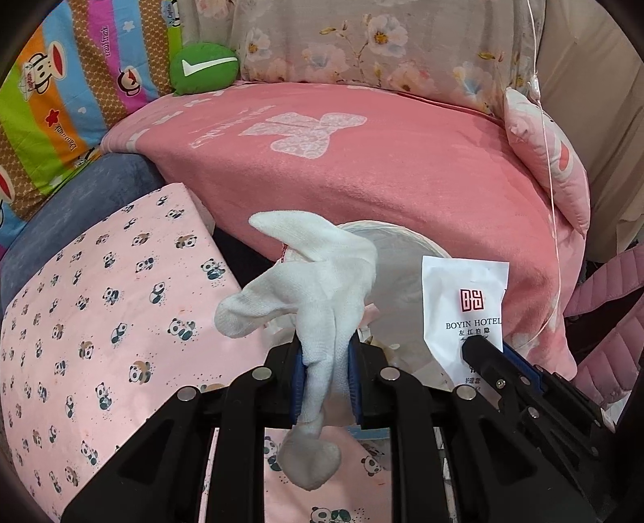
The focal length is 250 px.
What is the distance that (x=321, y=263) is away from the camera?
11.8 cm

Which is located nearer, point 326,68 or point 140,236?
point 140,236

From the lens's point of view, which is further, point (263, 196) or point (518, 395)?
point (263, 196)

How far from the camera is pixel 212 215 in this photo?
1.889 ft

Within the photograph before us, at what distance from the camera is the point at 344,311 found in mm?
106

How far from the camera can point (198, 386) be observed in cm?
20.3

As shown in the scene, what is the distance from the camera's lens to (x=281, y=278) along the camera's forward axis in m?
0.10

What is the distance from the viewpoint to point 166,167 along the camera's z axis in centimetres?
54.5

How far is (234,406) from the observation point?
0.06 meters

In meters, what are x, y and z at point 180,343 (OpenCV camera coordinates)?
(-0.155, 0.089, 0.231)

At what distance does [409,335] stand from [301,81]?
41.58 inches

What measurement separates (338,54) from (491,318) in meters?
1.01

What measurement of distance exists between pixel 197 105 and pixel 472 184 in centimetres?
88.7

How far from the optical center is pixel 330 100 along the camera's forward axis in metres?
0.64

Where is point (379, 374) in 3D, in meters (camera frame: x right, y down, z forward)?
(0.019, 0.038, 0.075)

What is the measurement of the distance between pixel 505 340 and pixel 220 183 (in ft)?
2.10

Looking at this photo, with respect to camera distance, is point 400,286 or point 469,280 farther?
point 400,286

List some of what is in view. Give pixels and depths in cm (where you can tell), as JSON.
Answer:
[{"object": "pink panda-print table", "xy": [98, 306]}, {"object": "crumpled white tissue", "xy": [309, 288], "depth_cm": 10.3}, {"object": "pink blanketed sofa", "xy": [362, 158], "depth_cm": 40.2}, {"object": "white-lined trash bin", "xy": [402, 237], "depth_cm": 32.8}, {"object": "pink pillow", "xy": [540, 152]}, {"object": "green cushion", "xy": [204, 70], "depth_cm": 80.3}]
